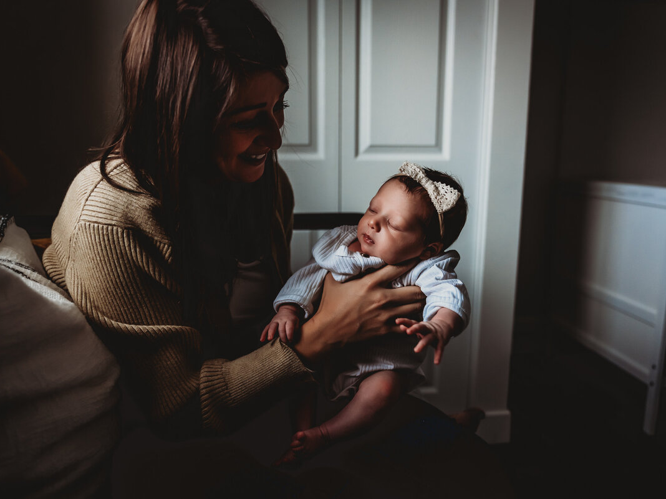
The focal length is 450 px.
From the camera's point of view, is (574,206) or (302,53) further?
(574,206)

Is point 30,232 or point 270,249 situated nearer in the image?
point 270,249

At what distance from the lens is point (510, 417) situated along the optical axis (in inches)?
51.0

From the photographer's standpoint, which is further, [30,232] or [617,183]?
[617,183]

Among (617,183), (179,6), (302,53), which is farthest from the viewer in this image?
(617,183)

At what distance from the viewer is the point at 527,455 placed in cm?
121

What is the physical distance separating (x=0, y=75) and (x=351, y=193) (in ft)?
2.50

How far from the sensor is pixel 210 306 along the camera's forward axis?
58 cm

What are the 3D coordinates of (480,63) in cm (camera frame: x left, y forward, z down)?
(-29, 89, -37)

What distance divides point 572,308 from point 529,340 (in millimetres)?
233

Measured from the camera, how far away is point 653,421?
4.33 feet

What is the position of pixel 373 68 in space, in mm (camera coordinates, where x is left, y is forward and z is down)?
(-59, 659, -263)

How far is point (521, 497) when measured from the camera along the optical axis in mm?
1047

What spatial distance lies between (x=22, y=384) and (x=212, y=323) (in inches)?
9.2

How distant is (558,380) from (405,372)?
1.33 meters

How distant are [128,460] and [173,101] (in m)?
0.37

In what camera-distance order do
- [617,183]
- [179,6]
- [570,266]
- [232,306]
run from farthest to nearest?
[570,266] > [617,183] > [232,306] > [179,6]

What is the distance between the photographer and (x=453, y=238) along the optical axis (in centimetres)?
52

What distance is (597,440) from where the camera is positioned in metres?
1.28

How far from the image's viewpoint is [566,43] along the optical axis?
1756 mm

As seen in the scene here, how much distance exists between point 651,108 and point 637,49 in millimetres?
248

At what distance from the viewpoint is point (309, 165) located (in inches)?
35.2

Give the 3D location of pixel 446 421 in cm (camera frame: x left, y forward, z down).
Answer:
(-15, 58, 22)
